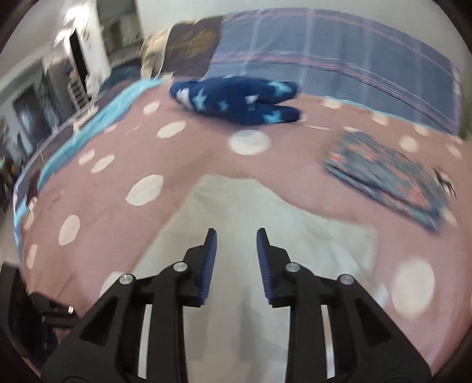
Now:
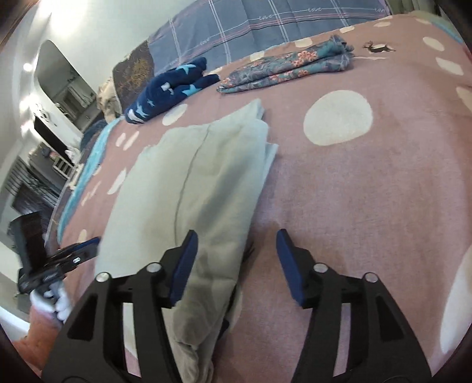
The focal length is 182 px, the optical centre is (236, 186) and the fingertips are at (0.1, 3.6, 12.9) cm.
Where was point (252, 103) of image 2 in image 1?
[369, 231]
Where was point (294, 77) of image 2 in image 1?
[400, 211]
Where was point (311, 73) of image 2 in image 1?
[414, 219]
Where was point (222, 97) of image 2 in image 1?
[325, 173]
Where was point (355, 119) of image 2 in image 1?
[421, 293]
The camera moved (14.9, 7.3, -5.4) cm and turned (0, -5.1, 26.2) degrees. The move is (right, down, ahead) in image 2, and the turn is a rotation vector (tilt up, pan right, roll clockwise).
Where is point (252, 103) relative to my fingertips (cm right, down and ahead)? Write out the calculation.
Match in image 1: (369, 231)
Lens distortion: too large to triangulate
Depth ≈ 19.6 cm
Right of the camera ≈ 1.8 cm
Down from the camera ≈ -9.7 cm
From the fingertips = (right, down, depth) - fingertips = (1.8, -9.7, 19.6) - (0.1, 3.6, 12.9) = (1.7, -13.3, 6.7) cm
Would closing now pinch that exact spot? no
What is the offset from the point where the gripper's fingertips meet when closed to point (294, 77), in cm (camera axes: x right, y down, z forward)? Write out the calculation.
Match in image 1: (400, 211)
Lens distortion: too large to triangulate
Depth ≈ 19.8 cm
Right of the camera ≈ 7.6 cm
Down from the camera ≈ -14.4 cm
From the fingertips = (right, down, depth) - fingertips = (7.6, -14.4, 19.8) - (0.1, 3.6, 12.9) = (7.5, -18.0, 6.9) cm
Would closing now pinch that exact spot? no
